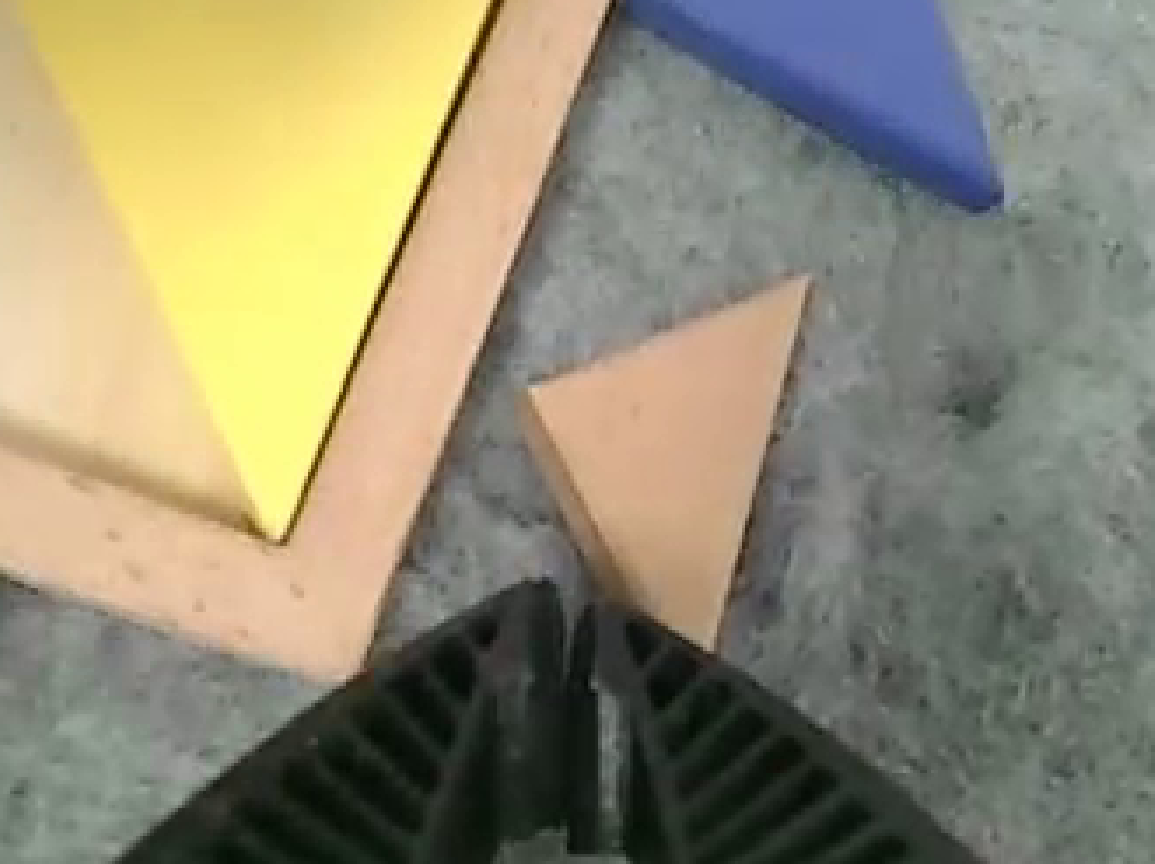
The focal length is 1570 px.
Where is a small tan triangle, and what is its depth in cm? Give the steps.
Location: (649, 438)
Edges: (525, 400), (762, 463)
Apparent size = sqrt((762 - 525)^2 + (463 - 400)^2) = 245 px
Actual size: about 2.5 cm
Depth = focal length * actual size / apparent size = 1570 * 2.5 / 245 = 16.0 cm
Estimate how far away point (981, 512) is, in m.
0.173
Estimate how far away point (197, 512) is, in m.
0.143
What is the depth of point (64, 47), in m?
0.143
